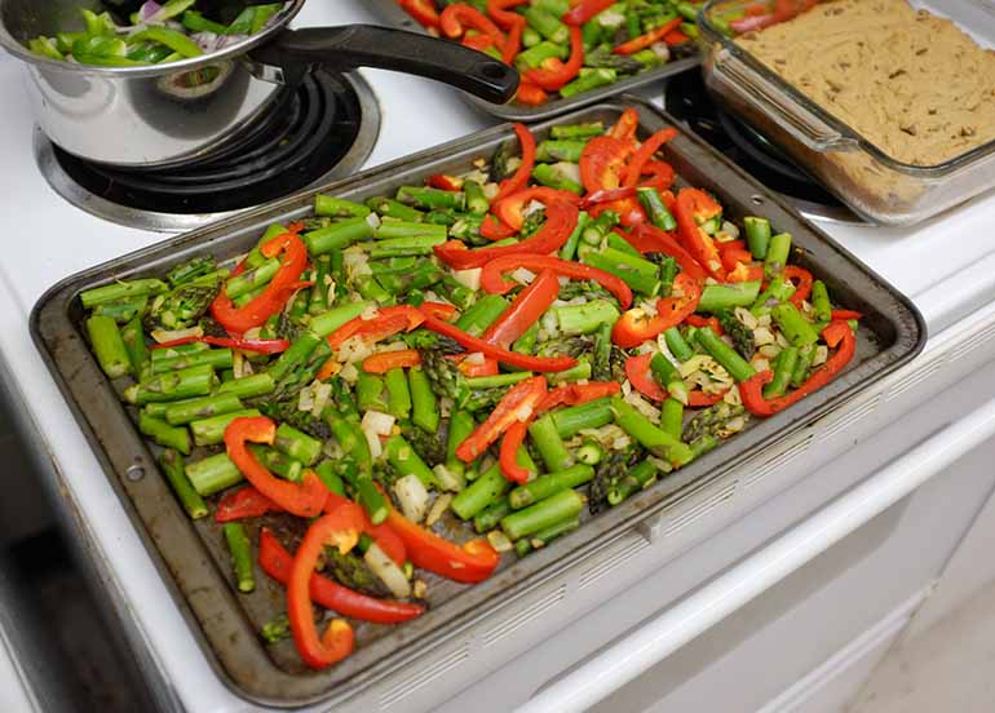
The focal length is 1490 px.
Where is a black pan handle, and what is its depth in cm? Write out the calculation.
Location: (390, 56)
Endpoints: (256, 48), (517, 74)
Span in the image = √((517 − 256)² + (74 − 48)²) = 262 px
True span ≈ 14.9 cm
Depth = focal length × true span ÷ span in the image = 1490 × 14.9 ÷ 262 = 84.7 cm
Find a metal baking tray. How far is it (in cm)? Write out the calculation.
Location: (451, 602)
Endpoints: (135, 518), (897, 292)
Span in the image = √((897 − 135)² + (518 − 292)²) = 795 px
True span ≈ 39.6 cm
Depth = focal length × true span ÷ span in the image = 1490 × 39.6 ÷ 795 = 74.2 cm
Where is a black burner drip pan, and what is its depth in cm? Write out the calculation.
Location: (242, 159)
Endpoints: (87, 190), (363, 118)
Span in the image = √((363 − 87)² + (190 − 118)²) = 285 px
True span ≈ 17.5 cm
Depth = focal length × true span ÷ span in the image = 1490 × 17.5 ÷ 285 = 91.5 cm
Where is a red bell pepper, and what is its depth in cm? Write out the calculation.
Location: (301, 584)
Endpoints: (310, 665), (335, 508)
Span in the image = √((335 − 310)² + (665 − 508)²) = 159 px
True span ≈ 7.4 cm
Depth = focal length × true span ÷ span in the image = 1490 × 7.4 ÷ 159 = 69.3 cm
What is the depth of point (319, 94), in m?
0.97
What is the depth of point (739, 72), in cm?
91.8
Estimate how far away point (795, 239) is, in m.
0.87
